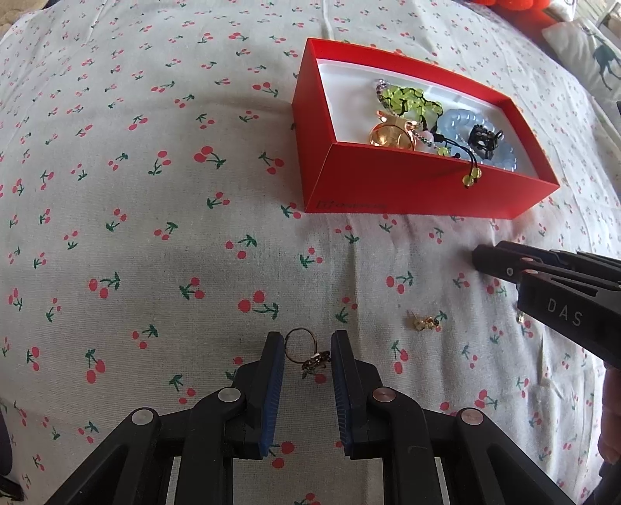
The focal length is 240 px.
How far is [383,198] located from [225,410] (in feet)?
0.416

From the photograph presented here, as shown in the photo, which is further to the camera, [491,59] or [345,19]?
[491,59]

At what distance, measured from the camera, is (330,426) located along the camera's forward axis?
4.60 inches

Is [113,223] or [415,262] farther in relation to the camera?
[415,262]

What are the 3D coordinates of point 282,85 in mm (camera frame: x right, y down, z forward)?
(-21, -131, 183)

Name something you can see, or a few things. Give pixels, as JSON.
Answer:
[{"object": "thin round metal ring", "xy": [307, 352]}]

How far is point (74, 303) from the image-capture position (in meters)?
0.111

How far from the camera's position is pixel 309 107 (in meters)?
0.139

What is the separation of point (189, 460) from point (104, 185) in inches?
6.12

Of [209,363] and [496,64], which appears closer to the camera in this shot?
[209,363]

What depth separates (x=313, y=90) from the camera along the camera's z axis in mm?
132

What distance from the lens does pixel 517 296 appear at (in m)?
0.168

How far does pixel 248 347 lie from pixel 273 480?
6.6 cm

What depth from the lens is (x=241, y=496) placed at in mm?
95

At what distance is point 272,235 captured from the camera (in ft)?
0.471

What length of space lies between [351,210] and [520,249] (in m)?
0.122

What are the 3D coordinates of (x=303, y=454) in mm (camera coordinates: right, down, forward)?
(-4, 88, 109)

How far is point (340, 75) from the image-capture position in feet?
0.488
